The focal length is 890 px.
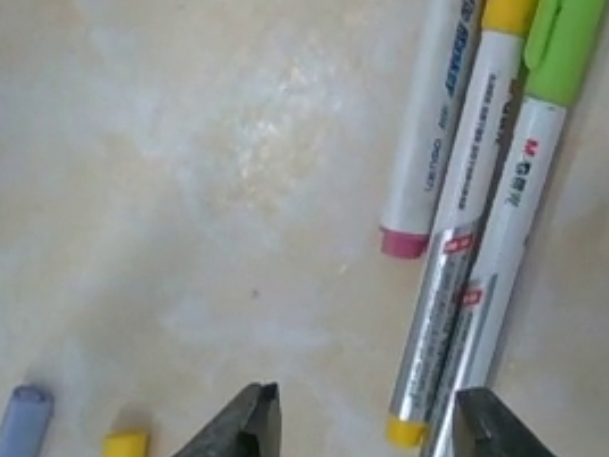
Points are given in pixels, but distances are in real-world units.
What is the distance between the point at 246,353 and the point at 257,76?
73 mm

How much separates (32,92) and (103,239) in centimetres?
4.8

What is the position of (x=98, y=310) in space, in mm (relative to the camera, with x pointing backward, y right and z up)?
(-262, -59, -24)

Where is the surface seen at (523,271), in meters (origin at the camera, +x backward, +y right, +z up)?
(-0.206, 0.052, -0.010)

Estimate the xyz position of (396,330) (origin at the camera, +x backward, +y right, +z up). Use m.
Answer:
(-0.221, 0.023, -0.026)

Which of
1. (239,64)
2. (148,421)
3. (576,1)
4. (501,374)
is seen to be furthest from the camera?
(148,421)

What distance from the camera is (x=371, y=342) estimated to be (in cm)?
22.5

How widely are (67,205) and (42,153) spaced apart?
1.7cm

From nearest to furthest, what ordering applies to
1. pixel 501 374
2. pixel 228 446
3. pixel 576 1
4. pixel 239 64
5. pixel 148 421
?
pixel 228 446, pixel 576 1, pixel 501 374, pixel 239 64, pixel 148 421

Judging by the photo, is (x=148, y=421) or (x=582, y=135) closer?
(x=582, y=135)

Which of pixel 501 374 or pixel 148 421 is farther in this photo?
pixel 148 421

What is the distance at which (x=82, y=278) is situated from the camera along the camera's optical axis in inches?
10.40

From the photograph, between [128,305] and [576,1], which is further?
[128,305]

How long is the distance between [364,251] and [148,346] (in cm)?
7.2

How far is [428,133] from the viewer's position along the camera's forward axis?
20.3 cm

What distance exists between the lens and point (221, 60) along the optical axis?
0.782 feet

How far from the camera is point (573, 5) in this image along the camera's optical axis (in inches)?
7.35

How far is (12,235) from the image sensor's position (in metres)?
0.275

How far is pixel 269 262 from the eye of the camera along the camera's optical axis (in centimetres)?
23.6

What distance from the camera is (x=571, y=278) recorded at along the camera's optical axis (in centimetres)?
20.1

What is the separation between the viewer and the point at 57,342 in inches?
10.62

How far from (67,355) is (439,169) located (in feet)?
0.426
